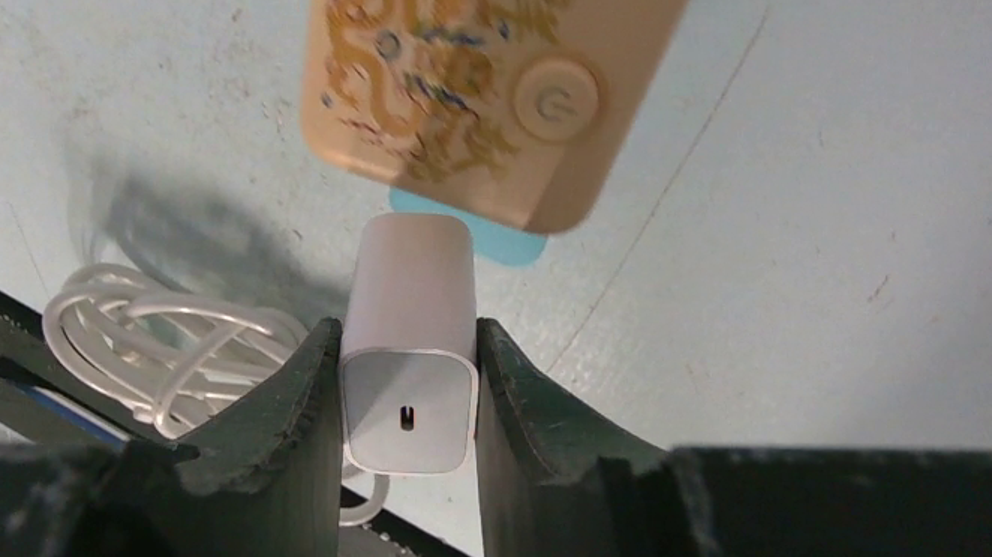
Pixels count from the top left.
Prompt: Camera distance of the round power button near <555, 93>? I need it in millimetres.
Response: It's about 98 millimetres away.

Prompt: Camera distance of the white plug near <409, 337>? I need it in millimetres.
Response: It's about 119 millimetres away.

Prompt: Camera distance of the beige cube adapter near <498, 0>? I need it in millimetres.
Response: It's about 93 millimetres away.

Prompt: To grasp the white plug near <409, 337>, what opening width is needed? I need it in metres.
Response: Just about 0.025 metres.

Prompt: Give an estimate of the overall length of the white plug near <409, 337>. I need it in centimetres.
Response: close to 5.6 centimetres

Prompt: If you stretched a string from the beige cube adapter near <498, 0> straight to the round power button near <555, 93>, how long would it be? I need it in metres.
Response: Around 0.016 metres.

